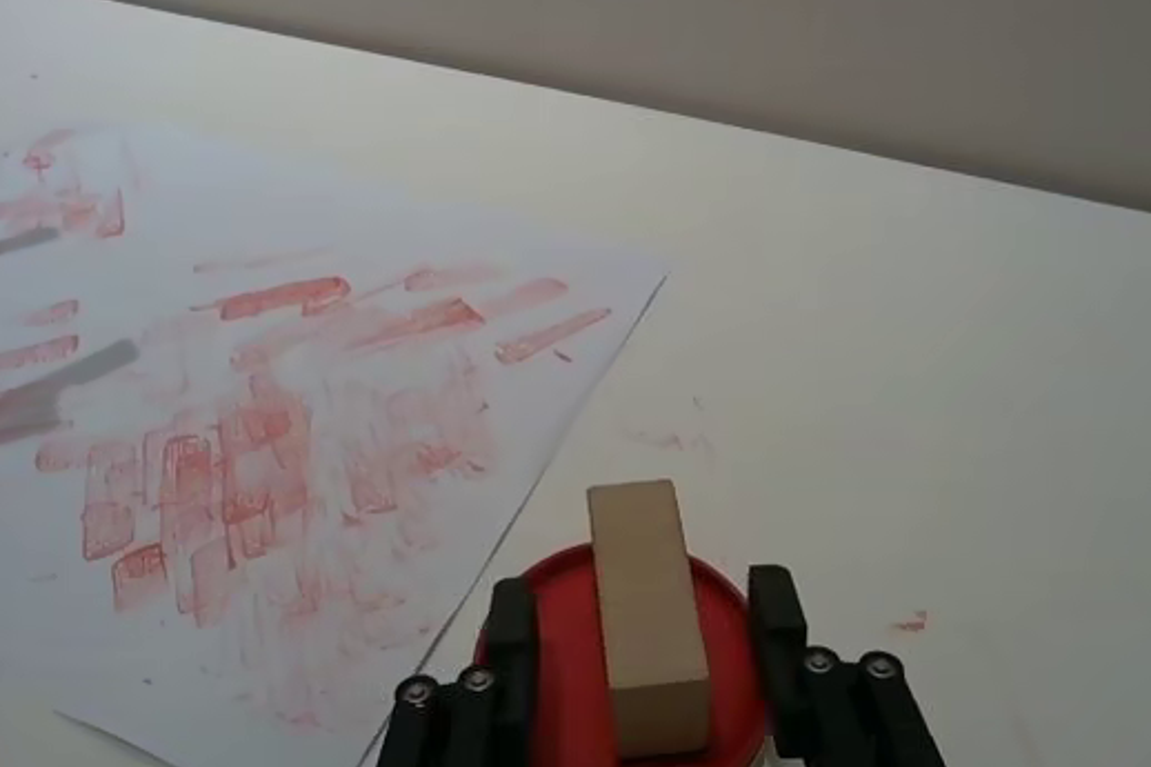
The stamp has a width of 17 mm.
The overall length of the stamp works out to 49 mm.
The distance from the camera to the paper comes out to 247 mm.
